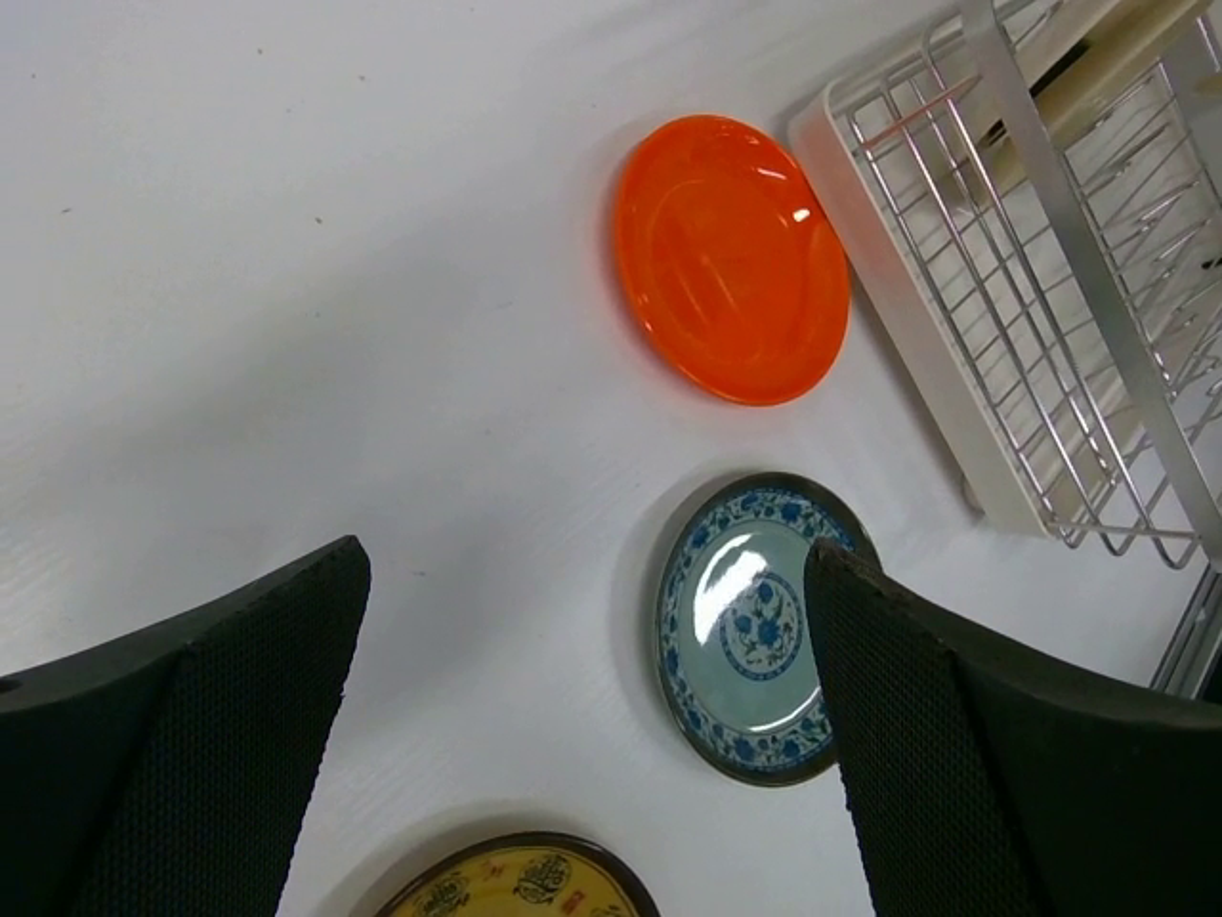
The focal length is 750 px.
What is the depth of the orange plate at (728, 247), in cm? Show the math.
True size ≈ 14.9 cm
Opposite edges: (657, 130), (799, 394)
Apparent size = √((799 − 657)² + (394 − 130)²) = 300 px
Depth = focal length × true size ÷ apparent size = 750 × 14.9 ÷ 300 = 37.2 cm
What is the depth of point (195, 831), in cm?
8.7
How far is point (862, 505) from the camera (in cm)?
42.1
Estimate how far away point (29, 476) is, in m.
0.239
